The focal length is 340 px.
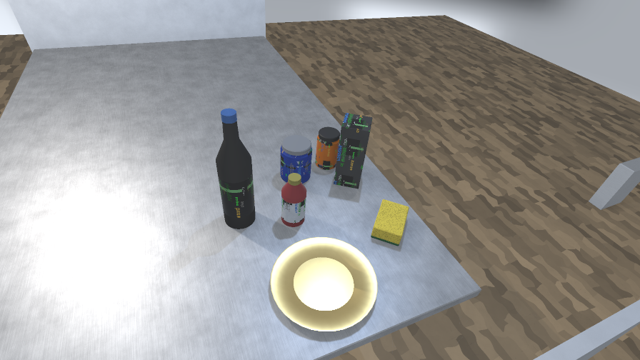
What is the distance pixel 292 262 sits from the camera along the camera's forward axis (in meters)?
0.752

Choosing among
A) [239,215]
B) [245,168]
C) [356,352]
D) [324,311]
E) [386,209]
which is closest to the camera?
[324,311]

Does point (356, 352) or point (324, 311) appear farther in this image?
point (356, 352)

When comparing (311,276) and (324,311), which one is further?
(311,276)

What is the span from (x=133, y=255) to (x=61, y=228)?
20.2 centimetres

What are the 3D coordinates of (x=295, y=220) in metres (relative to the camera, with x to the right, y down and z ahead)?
(-0.061, 0.099, 0.829)

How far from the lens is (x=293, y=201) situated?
78.7cm

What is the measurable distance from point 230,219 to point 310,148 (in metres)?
0.281

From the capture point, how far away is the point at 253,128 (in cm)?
116.9

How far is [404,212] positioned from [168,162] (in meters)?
0.691

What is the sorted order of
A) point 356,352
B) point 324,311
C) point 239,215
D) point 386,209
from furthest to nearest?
1. point 356,352
2. point 386,209
3. point 239,215
4. point 324,311

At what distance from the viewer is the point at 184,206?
2.849 feet

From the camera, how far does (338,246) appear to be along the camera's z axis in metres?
0.791

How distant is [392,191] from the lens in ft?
3.199

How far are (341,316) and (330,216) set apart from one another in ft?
0.916

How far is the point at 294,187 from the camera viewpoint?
0.778 metres

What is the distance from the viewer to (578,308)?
172.9cm

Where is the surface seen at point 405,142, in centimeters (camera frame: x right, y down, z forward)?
(70.4, -30.9, 278.3)

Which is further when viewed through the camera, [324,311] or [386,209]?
[386,209]

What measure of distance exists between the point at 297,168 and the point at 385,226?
28.3cm

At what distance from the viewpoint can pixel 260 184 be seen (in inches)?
37.58

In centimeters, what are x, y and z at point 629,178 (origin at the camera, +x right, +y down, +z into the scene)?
(197.2, -0.7, 215.0)

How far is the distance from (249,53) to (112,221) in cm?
115.1
